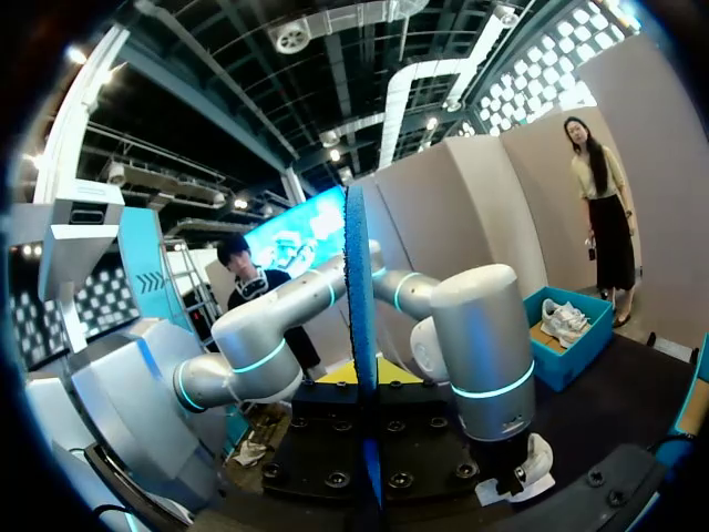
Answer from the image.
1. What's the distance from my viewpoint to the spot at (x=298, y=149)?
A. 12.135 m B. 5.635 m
B
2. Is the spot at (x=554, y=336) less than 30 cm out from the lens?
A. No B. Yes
A
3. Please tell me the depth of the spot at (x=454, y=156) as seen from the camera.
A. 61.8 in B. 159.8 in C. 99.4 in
A
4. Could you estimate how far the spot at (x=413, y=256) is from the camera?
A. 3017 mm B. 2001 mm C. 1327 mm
B
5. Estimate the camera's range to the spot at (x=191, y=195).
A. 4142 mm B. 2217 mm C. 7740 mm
A
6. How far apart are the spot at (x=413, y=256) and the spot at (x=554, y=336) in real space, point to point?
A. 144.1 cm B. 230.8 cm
A
